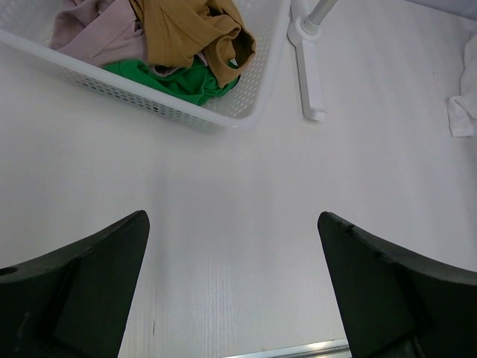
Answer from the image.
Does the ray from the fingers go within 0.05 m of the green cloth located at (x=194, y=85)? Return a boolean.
false
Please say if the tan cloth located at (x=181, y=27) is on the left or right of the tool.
Left, judging by the image.
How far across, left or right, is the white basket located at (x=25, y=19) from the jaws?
0.275 m left to line up with the white basket.
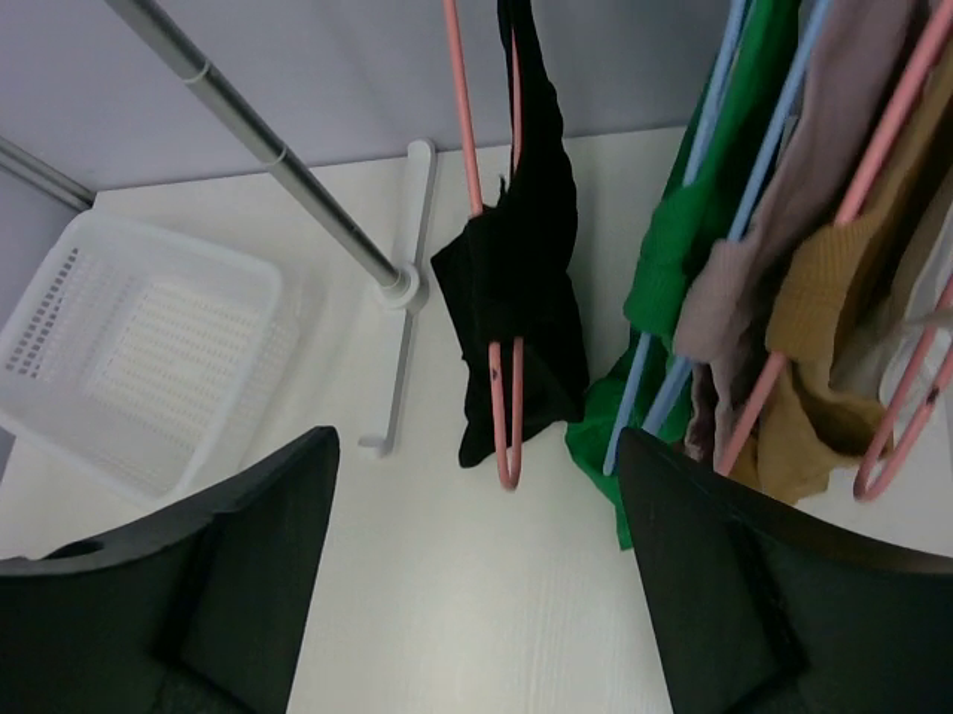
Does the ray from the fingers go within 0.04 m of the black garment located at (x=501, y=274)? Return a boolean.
true
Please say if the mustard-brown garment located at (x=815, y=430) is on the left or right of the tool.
Right, judging by the image.
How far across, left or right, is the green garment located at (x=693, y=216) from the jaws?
0.075 m right to line up with the green garment located at (x=693, y=216).
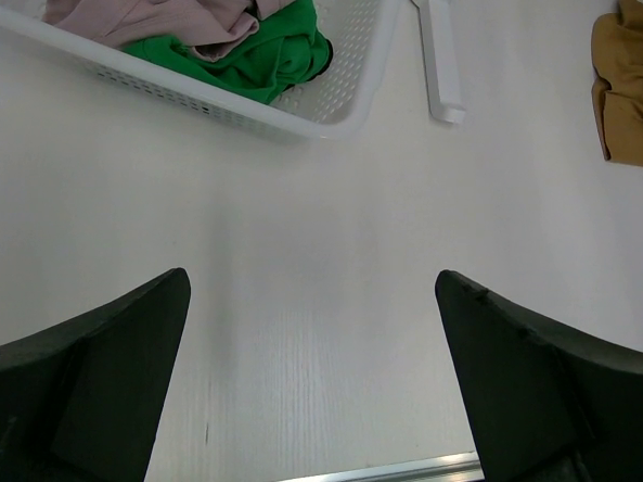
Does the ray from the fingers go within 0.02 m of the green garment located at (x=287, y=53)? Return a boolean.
false
